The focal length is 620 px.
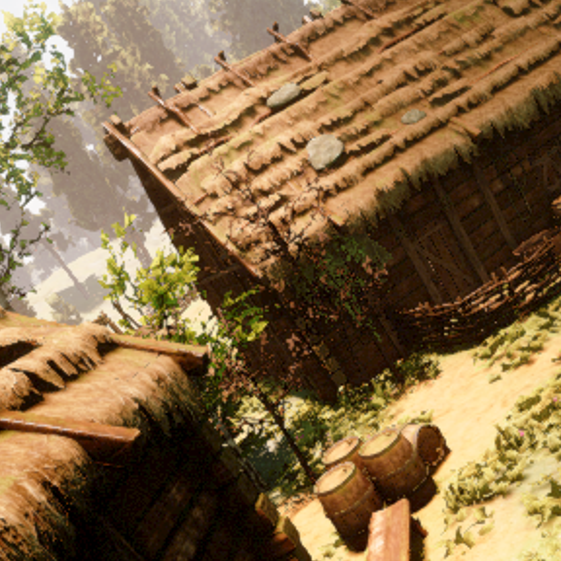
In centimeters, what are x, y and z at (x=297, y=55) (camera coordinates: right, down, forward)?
(64, -569, 1819)

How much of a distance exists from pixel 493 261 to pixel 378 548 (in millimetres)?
10481

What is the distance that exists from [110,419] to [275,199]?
955 centimetres

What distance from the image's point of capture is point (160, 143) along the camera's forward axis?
1672 centimetres

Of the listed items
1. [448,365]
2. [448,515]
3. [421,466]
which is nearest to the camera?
[448,515]

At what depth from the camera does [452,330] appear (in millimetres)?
12145

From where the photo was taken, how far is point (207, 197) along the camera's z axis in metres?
15.5

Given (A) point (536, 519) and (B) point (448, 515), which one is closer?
(A) point (536, 519)

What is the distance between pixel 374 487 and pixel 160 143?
11313 millimetres

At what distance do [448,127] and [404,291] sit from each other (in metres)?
3.98

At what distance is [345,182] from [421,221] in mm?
1991

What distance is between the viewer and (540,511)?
5.94 metres

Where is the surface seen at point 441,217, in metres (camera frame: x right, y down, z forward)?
(3.95, -1.47, 15.28)

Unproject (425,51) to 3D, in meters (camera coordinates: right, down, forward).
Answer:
(3.84, -5.66, 17.05)

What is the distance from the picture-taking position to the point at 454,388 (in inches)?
433

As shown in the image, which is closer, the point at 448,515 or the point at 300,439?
the point at 448,515

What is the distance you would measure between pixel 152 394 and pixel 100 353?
945 mm

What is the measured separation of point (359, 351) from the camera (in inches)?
568

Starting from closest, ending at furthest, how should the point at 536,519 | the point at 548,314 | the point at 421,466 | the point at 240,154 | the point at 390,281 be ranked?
1. the point at 536,519
2. the point at 421,466
3. the point at 548,314
4. the point at 390,281
5. the point at 240,154

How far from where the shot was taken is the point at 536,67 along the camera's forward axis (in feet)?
53.0

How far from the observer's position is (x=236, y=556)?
21.3 feet
